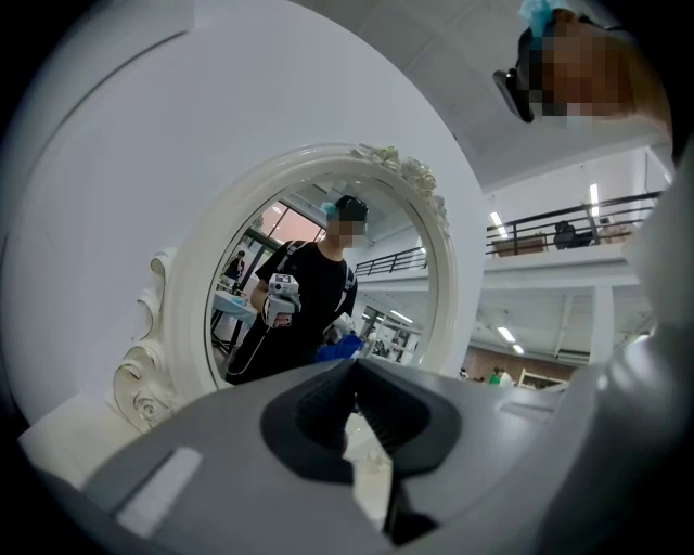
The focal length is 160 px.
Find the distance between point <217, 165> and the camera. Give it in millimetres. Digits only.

171

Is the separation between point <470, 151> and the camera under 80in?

No

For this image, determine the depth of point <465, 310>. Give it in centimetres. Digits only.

46.7

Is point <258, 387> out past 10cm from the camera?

No

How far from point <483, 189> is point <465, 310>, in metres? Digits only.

4.086

